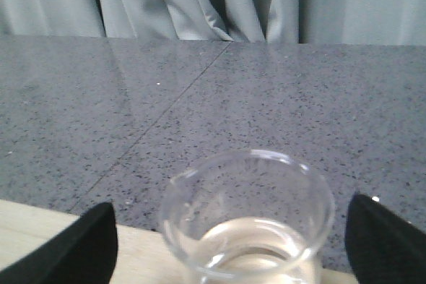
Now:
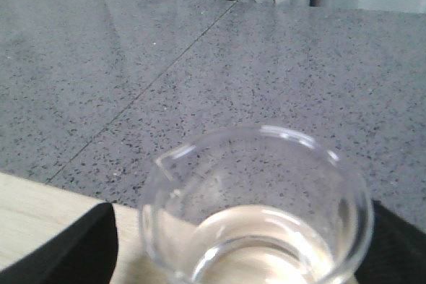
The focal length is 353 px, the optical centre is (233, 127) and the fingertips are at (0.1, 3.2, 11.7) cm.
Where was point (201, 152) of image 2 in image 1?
[204, 173]
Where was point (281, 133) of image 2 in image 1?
[266, 154]
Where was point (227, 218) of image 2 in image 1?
[229, 228]
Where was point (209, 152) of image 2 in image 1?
[212, 173]
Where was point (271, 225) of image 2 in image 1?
[263, 233]
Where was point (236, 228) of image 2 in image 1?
[236, 238]
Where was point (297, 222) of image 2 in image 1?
[282, 226]
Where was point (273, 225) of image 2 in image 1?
[264, 232]
